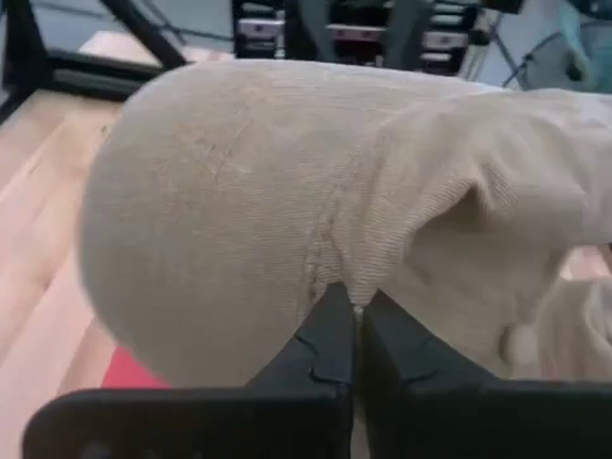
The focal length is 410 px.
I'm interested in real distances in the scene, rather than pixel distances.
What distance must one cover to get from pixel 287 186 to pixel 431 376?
0.227ft

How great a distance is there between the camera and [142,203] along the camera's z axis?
0.129 m

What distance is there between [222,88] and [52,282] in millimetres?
299

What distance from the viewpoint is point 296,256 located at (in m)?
0.110

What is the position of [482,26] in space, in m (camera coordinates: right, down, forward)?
(0.135, -0.155, 0.312)

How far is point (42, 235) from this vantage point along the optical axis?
381mm

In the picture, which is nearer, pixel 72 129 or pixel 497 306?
pixel 497 306

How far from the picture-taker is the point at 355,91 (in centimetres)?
12.7

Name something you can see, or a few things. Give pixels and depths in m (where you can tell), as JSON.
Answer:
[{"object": "tan corduroy fabric hat", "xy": [328, 204], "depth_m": 0.110}, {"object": "red bin", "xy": [134, 372]}]

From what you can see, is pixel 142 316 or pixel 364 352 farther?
pixel 142 316

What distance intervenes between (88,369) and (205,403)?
1.073ft

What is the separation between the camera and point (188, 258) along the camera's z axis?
123 mm

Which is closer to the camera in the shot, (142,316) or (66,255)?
(142,316)

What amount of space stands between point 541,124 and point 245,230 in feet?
0.307

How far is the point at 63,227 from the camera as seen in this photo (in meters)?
0.390

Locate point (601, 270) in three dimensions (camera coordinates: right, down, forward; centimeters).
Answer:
(33.0, 4.6, 45.2)

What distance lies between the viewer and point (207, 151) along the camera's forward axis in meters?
0.126

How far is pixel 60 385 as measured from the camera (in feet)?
0.976
